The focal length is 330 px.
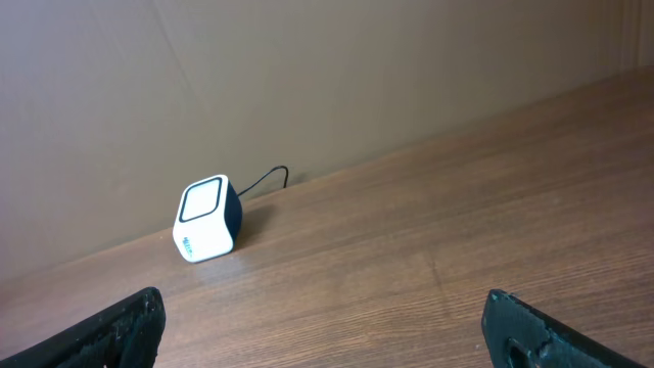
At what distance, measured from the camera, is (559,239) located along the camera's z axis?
0.310 meters

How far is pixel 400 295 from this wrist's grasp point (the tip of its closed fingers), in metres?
0.249

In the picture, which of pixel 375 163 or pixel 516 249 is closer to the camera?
pixel 516 249

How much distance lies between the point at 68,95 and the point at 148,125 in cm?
14.3

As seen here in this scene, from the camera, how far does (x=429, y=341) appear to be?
0.269 m

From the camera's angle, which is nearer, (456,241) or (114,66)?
(456,241)

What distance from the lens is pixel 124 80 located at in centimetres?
57.9

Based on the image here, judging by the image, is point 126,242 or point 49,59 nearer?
point 49,59

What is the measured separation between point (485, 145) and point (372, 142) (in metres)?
0.197

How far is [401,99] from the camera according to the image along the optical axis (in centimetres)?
58.9

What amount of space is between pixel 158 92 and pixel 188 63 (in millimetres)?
79

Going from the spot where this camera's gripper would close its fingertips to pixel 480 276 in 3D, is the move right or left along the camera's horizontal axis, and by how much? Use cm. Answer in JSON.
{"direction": "right", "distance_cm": 14.6}

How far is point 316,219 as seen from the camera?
0.503 meters

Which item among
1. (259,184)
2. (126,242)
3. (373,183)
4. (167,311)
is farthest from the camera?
(126,242)

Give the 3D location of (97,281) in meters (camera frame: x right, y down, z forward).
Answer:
(-0.403, 0.176, 0.585)

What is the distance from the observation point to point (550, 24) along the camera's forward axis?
0.530 metres

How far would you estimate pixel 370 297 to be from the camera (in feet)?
1.086

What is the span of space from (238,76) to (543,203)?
19.27 inches

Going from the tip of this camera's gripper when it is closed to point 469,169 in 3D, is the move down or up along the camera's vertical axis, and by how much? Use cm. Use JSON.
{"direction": "up", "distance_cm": 5.4}

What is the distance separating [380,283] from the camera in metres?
0.343

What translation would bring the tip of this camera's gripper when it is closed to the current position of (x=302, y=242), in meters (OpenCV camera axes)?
(-0.029, 0.048, 0.366)

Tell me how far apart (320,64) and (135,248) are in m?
0.503

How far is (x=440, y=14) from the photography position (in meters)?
0.527

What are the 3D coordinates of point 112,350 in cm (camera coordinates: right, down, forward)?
(-4.7, 3.7, 7.3)

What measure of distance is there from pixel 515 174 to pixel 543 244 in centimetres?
13.6

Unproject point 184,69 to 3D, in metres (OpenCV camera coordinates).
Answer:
(-0.241, -0.196, 0.570)

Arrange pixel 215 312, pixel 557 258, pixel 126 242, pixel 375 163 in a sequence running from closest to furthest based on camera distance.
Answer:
pixel 557 258 < pixel 215 312 < pixel 375 163 < pixel 126 242
